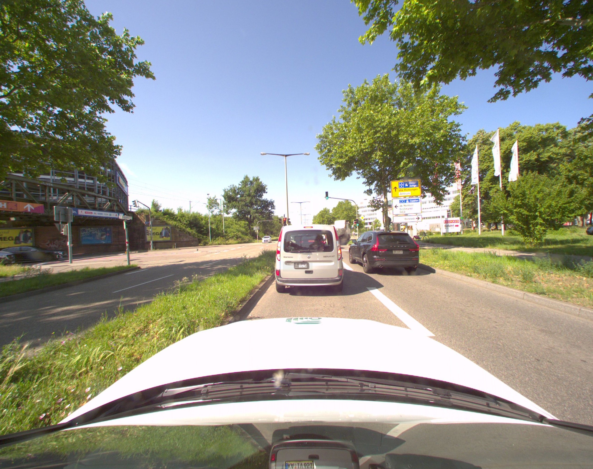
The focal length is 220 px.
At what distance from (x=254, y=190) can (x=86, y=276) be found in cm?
6302

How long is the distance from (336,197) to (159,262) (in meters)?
17.8

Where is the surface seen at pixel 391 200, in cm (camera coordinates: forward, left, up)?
(1515, -619, 219)

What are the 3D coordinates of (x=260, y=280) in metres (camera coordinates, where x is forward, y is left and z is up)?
(6.52, 1.17, -1.37)

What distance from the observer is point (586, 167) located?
16.9m

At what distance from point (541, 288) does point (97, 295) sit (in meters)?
11.6

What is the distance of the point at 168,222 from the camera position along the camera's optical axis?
40.5m

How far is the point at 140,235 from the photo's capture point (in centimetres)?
3784

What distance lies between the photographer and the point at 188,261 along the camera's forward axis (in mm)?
16909

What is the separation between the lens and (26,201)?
24524 millimetres

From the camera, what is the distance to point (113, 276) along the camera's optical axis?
35.9 ft

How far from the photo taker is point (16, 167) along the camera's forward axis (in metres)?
10.6

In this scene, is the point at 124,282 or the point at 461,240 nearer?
the point at 124,282

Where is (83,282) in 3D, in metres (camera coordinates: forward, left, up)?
(9.39, 9.21, -2.05)

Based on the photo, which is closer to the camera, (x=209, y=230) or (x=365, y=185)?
(x=365, y=185)

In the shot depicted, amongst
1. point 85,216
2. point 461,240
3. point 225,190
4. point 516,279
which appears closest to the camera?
point 516,279

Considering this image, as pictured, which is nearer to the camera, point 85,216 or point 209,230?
point 85,216

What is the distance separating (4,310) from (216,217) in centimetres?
5377

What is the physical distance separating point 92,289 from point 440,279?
467 inches

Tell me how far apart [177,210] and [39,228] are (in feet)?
64.3

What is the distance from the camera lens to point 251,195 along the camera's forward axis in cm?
6892

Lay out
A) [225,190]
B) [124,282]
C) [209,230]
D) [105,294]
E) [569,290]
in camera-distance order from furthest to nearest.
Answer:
[225,190]
[209,230]
[124,282]
[105,294]
[569,290]

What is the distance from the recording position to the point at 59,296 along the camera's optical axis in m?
7.02
